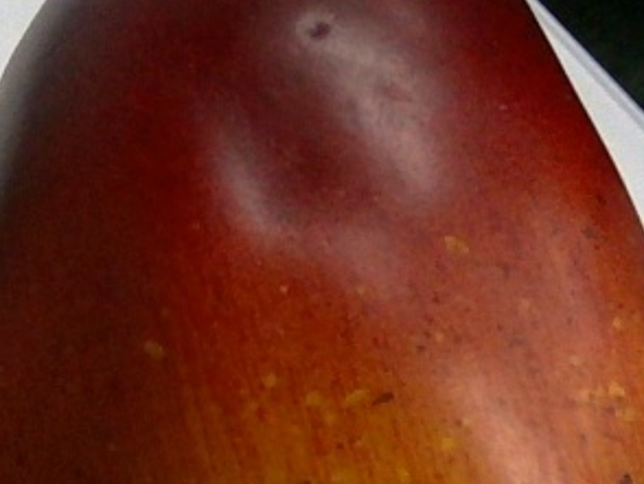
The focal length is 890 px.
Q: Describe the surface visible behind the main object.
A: A plain white surface
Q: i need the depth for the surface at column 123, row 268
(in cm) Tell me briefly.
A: Roughly 6.2 centimetres.
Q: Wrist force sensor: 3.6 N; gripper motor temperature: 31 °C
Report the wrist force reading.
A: The wrist force sensor reads 3.6 N.
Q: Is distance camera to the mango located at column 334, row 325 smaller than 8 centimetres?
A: Yes.
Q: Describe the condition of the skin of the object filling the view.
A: The skin is shiny and marked with small yellowish and dark specks.
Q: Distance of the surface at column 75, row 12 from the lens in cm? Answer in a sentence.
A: It's about 7.3 centimetres away.
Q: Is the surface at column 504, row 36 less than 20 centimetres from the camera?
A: Yes.
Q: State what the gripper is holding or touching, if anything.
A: No gripper fingers are in view, so I can't tell whether it is holding or touching anything.
